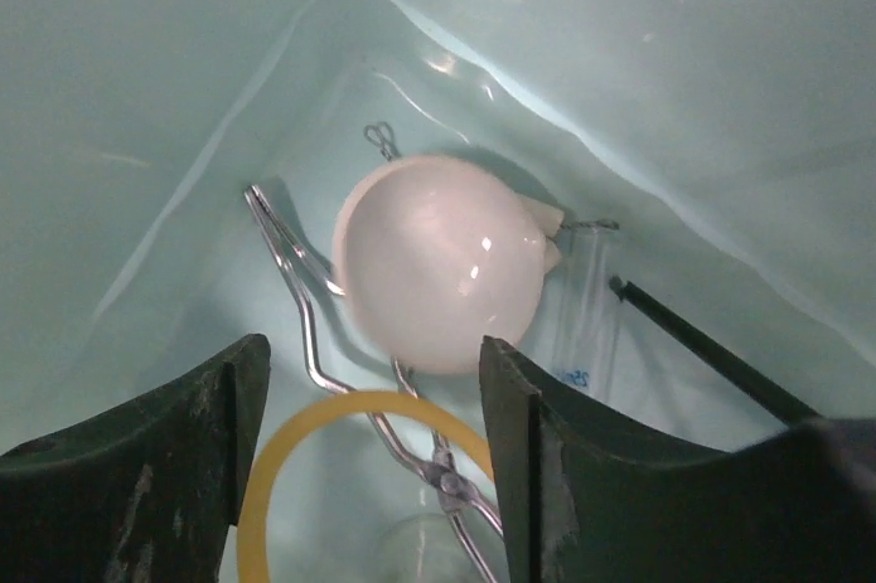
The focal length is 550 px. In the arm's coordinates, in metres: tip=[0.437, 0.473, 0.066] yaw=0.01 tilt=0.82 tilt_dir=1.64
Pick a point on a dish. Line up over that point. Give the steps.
Dish: pixel (440, 262)
Going straight down, the gripper lands at: (378, 340)
Gap right in the picture ~ 0.018 m
Gap up in the picture ~ 0.022 m
Picture right, in the arm's axes = (cos(yaw), sin(yaw)) = (cos(0.01), sin(0.01)) = (1.000, 0.010)
Picture up, in the arm's axes = (-sin(yaw), cos(yaw)) = (-0.010, 1.000)
Move = gap right * picture right + gap up * picture up = 0.018 * (1.000, 0.010) + 0.022 * (-0.010, 1.000) = (0.018, 0.022) m
Goal = tip + move = (0.437, 0.473) + (0.018, 0.022) = (0.455, 0.495) m
Length of the move = sqrt(0.018**2 + 0.022**2) = 0.028 m
Lined up already (within 0.02 m)? 0.028 >= 0.02, so no
